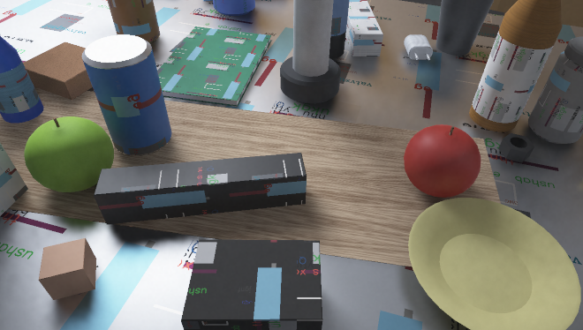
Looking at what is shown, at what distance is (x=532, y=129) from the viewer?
0.521 metres

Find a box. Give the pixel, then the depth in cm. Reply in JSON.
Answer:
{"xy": [200, 187], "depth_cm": 39.7}

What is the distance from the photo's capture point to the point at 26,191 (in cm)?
44.6

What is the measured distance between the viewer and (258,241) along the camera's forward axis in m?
0.327

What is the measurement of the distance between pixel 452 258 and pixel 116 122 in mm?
369

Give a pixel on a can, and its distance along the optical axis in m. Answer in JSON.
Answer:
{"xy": [129, 93], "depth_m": 0.426}

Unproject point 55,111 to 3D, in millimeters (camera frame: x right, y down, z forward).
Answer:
(-302, -69, 547)

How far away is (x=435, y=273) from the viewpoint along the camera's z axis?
366 millimetres

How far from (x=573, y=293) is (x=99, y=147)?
45.3cm

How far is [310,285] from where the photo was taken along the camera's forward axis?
11.80 inches

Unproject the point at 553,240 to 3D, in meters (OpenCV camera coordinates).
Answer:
(0.246, 0.071, 0.376)

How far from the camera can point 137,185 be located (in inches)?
15.53

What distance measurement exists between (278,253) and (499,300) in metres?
0.199

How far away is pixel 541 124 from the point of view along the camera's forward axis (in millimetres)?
505

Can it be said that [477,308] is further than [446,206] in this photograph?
No

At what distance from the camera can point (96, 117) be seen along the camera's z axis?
0.538 meters

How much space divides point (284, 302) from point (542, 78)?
0.571 m

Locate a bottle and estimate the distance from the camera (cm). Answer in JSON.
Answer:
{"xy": [520, 51], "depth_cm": 45.0}
